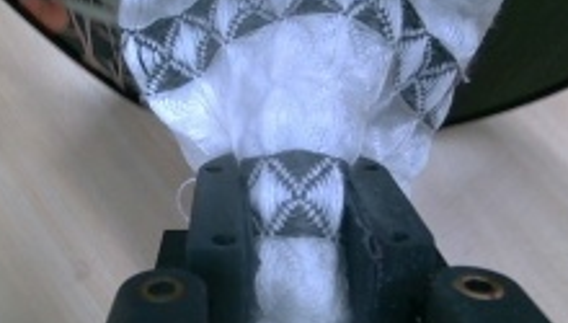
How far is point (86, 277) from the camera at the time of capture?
174 millimetres

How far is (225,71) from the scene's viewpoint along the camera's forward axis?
91 millimetres

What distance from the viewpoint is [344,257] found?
0.084 meters

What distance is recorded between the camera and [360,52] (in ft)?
0.297

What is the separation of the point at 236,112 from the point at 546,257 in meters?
0.145

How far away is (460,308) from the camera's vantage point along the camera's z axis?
2.57 inches

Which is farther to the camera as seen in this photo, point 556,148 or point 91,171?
point 556,148

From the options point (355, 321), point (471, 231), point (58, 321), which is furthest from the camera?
point (471, 231)

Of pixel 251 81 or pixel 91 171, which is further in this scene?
pixel 91 171

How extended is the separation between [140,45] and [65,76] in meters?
0.115

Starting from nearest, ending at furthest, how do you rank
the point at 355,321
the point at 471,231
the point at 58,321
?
the point at 355,321 → the point at 58,321 → the point at 471,231

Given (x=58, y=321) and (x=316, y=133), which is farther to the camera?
(x=58, y=321)

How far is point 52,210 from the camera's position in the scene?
17.9 centimetres

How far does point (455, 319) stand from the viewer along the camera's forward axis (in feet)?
0.211

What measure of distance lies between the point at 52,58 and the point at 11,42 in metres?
0.016

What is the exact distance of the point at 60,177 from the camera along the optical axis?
18.2 cm

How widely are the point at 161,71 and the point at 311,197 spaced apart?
32 millimetres

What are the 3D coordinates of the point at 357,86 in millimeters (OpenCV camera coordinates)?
(11, -12, 90)

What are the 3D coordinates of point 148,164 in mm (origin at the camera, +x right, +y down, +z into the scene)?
(-46, 1, 187)

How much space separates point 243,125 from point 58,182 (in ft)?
0.381

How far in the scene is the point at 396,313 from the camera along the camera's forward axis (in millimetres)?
75

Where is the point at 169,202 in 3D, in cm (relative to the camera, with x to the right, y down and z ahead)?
(-3.8, 1.4, 18.4)

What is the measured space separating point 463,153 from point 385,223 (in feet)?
0.432
